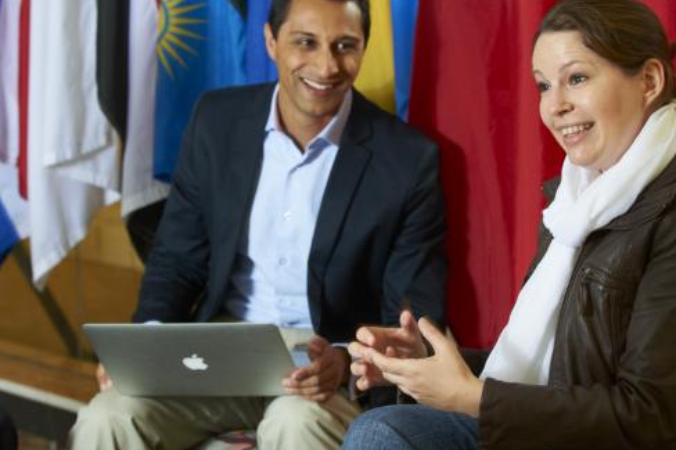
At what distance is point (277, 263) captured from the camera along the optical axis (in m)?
3.05

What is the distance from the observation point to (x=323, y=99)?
9.92 ft

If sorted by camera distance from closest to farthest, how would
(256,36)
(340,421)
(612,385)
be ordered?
1. (612,385)
2. (340,421)
3. (256,36)

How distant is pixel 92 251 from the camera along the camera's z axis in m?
4.83

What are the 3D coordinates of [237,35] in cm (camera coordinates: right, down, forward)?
(-25, -47, 351)

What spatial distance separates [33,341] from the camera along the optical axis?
5.14 metres

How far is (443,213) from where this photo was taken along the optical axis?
3012mm

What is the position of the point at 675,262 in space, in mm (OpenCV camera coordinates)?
(451, 50, 1906)

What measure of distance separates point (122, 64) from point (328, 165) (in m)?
0.85

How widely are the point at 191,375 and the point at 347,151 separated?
62 centimetres

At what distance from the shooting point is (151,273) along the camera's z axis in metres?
3.18

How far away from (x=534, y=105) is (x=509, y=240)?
31 cm

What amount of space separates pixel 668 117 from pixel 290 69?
1.19 meters

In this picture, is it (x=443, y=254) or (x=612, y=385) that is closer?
(x=612, y=385)

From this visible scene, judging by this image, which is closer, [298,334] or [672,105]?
[672,105]

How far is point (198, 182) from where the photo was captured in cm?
317

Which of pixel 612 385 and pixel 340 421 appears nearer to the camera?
pixel 612 385

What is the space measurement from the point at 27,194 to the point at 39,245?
0.33 meters

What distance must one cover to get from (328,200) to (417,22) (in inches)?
17.2

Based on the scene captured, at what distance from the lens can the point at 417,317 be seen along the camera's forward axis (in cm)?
283

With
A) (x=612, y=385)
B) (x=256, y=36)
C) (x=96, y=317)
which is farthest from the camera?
(x=96, y=317)

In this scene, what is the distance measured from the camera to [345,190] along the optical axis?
2.99m

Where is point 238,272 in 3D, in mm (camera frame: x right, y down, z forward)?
(-218, 104, 3118)
